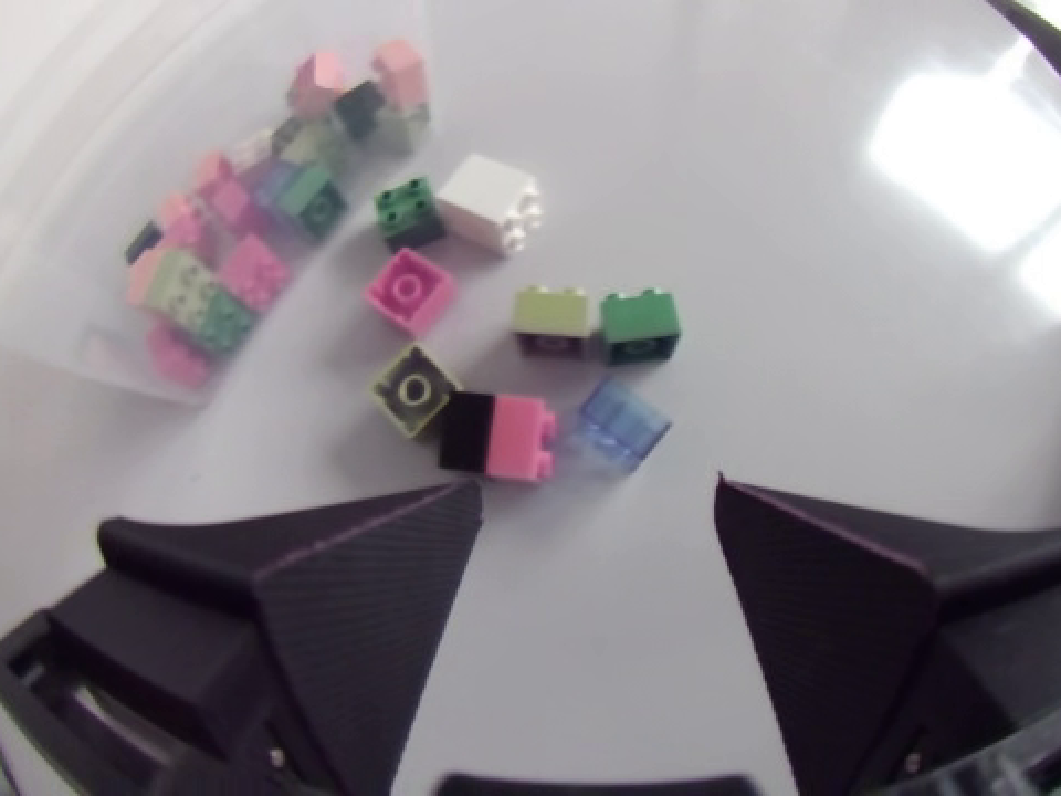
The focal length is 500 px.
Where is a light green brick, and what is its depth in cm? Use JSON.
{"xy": [553, 317], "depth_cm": 20.4}
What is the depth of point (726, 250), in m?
0.252
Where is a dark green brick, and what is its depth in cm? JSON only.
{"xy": [639, 326], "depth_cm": 20.4}
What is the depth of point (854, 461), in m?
0.216
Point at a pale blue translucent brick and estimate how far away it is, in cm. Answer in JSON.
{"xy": [622, 421], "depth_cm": 19.0}
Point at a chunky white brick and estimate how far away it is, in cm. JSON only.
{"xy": [489, 200], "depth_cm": 22.6}
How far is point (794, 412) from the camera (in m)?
0.224
